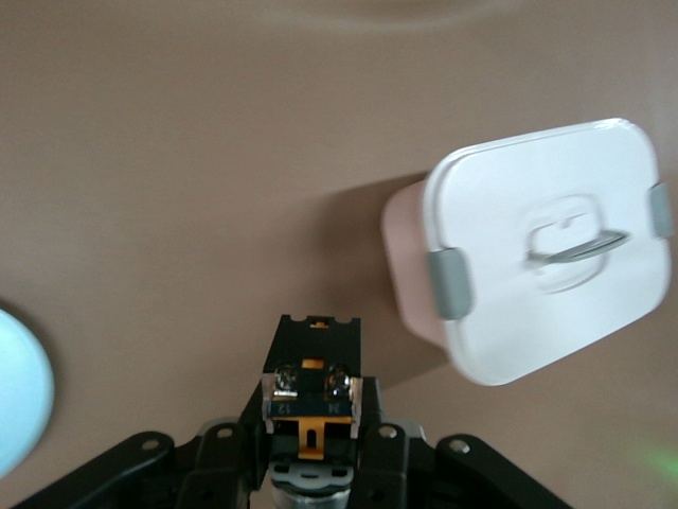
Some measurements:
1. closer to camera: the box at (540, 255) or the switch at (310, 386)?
The switch.
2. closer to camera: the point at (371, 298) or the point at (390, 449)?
The point at (390, 449).
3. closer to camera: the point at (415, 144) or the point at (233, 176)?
The point at (233, 176).
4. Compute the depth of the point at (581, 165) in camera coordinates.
44.0 centimeters.
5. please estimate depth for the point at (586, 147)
44.2 centimeters.
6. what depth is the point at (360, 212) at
50.7 centimeters.
